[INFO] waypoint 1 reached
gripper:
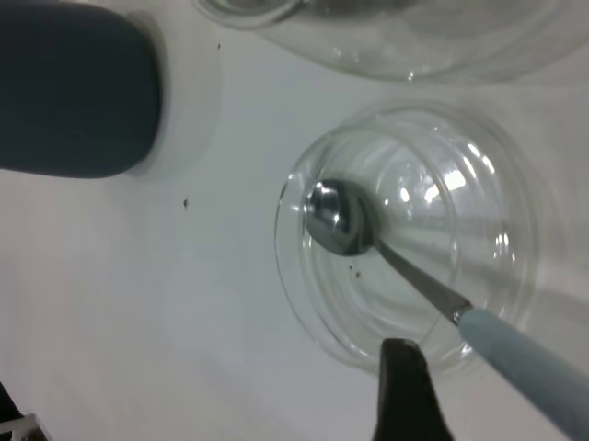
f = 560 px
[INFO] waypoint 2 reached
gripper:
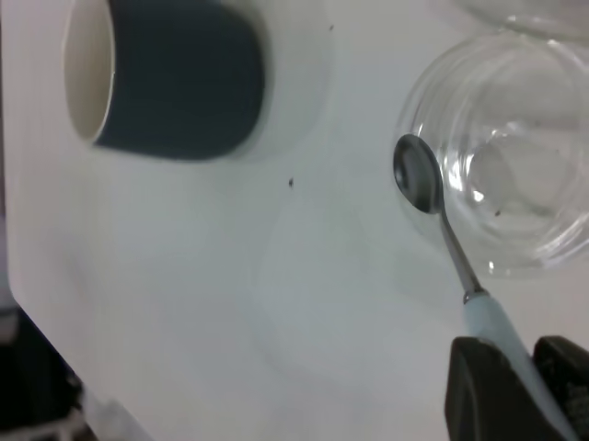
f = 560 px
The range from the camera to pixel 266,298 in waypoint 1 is 24.6 centimeters.
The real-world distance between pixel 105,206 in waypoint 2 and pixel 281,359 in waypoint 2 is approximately 27.7 centimeters.
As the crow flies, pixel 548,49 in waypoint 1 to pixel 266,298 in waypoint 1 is 14.8 centimeters.
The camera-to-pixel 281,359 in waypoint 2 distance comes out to 32.5 centimeters.
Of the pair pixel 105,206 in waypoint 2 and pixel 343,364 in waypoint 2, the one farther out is pixel 105,206 in waypoint 2.
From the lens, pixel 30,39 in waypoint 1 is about 25.4 centimeters away.
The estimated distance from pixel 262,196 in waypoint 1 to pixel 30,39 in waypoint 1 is 12.7 centimeters.
